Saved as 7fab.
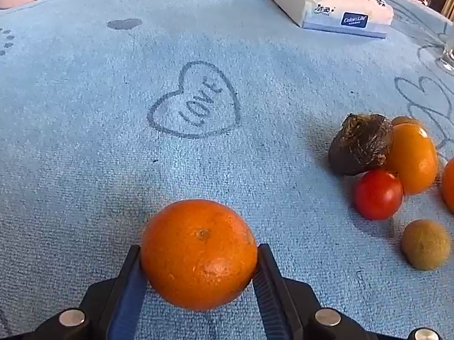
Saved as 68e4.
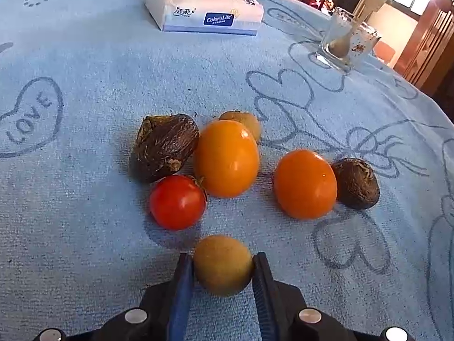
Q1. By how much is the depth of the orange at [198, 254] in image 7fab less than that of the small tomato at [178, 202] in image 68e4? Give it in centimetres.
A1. 3.4

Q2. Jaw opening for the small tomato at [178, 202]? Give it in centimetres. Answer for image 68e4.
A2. 2.7

